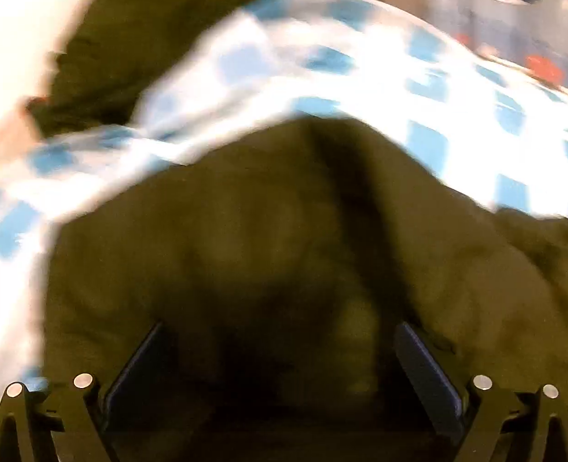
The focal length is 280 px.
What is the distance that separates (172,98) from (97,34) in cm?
16.1

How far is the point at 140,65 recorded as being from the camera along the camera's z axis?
0.902 feet

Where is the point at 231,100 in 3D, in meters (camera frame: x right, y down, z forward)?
(-0.051, -0.129, 0.255)

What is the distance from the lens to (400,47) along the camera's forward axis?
26.1 cm

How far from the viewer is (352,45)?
0.257 metres

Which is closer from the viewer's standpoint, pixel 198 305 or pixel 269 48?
pixel 198 305

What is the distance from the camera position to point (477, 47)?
15.11 inches

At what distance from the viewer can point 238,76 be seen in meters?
0.263

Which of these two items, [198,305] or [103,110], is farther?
[103,110]

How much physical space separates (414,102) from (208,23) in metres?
0.261

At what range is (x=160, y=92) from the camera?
0.280 meters

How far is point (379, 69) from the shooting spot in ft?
0.814

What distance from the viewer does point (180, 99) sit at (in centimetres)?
26.9

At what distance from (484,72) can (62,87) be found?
530mm

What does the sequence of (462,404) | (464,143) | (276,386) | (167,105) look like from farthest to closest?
(167,105) → (464,143) → (276,386) → (462,404)

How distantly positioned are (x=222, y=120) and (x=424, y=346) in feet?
0.777

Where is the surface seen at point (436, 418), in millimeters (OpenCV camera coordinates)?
(50, 60, 67)
